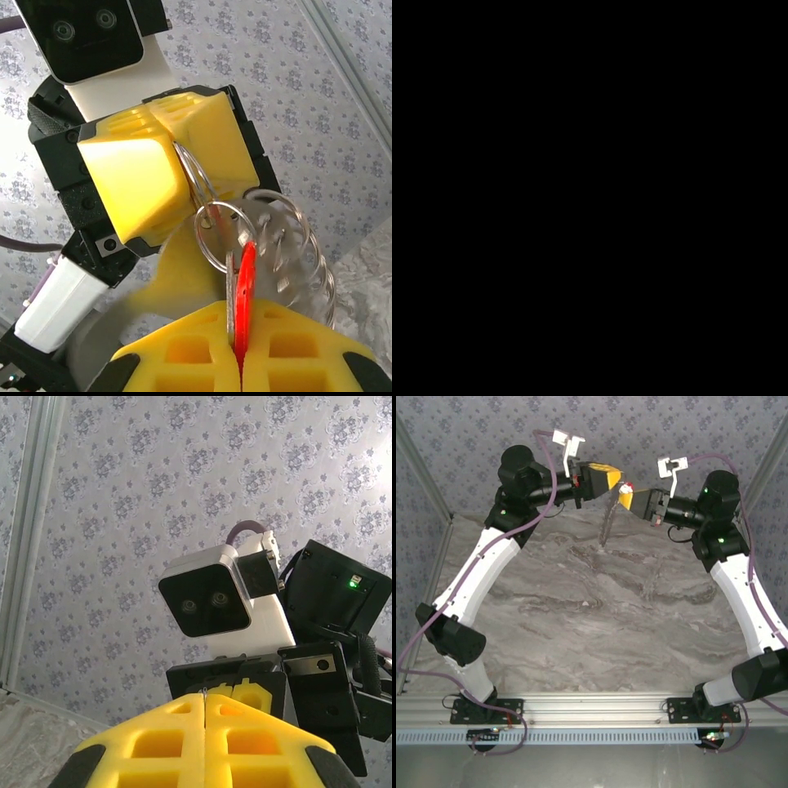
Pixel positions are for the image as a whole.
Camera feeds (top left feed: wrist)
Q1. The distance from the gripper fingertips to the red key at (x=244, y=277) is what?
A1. 2.1 centimeters in a straight line.

